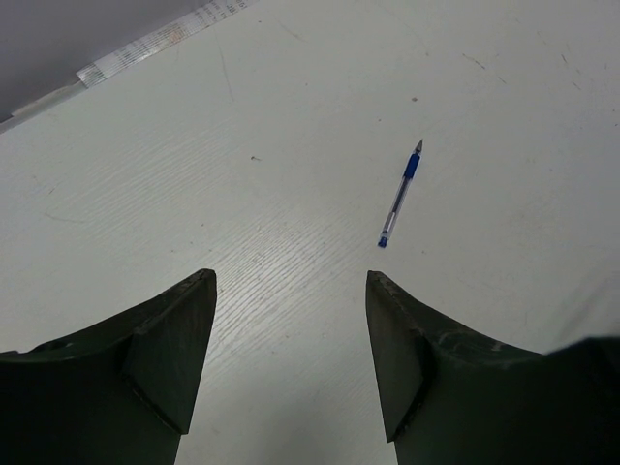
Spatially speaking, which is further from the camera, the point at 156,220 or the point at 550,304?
the point at 550,304

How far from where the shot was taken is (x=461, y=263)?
39.3 centimetres

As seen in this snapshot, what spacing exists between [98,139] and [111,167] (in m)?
0.035

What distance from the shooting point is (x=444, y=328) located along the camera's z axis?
0.087 m

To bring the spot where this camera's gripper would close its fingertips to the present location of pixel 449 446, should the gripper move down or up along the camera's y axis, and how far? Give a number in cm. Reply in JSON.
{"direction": "down", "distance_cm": 2.1}

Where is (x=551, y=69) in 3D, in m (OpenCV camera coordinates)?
(0.327, -0.219, 0.493)

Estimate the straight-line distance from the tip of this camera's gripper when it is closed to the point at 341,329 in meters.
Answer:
0.224

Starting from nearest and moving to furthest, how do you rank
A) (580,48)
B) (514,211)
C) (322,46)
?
(514,211) → (322,46) → (580,48)

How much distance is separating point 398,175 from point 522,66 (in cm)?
24.9

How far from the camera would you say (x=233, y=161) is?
1.298 ft

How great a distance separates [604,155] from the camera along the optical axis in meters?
0.461

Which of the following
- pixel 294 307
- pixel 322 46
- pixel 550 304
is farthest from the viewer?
pixel 322 46

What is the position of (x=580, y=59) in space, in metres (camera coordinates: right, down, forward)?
(0.373, -0.237, 0.505)

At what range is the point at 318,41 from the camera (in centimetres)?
45.8

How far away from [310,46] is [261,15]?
7.3 centimetres

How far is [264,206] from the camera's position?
385 millimetres

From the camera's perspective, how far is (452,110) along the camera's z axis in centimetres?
45.2

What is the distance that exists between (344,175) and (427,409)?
1.142 feet

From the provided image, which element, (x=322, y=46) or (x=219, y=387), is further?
(x=322, y=46)

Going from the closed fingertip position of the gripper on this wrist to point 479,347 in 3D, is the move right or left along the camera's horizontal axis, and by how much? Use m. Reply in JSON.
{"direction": "right", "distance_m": 0.040}

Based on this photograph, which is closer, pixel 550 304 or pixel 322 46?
pixel 550 304

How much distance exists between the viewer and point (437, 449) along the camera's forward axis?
74 mm

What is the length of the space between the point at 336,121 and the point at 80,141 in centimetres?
26.8

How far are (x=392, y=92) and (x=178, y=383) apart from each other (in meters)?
0.426

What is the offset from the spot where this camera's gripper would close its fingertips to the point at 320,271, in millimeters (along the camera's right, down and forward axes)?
(22, 18, 223)

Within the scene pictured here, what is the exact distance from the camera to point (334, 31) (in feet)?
1.530

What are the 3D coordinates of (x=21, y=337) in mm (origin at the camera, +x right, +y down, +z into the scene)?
(-240, 87, 321)
